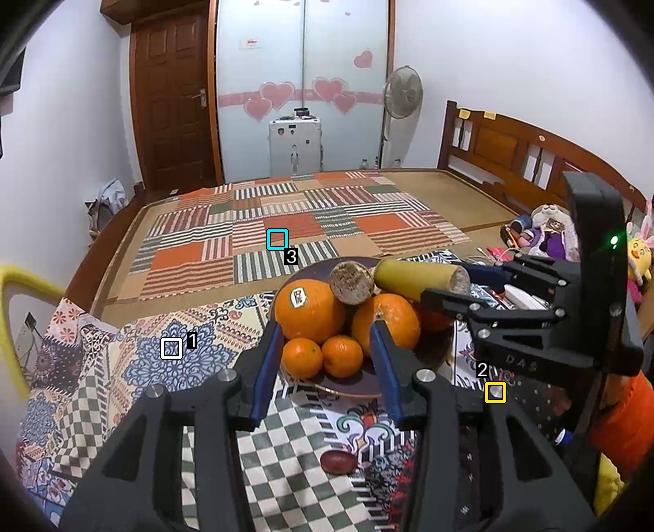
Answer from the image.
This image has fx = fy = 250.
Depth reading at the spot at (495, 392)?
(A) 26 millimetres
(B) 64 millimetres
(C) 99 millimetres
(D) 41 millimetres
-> (B) 64 millimetres
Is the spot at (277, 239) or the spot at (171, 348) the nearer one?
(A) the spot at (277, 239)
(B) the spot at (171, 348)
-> (B) the spot at (171, 348)
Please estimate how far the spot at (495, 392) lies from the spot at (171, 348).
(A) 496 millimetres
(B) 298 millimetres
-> (B) 298 millimetres
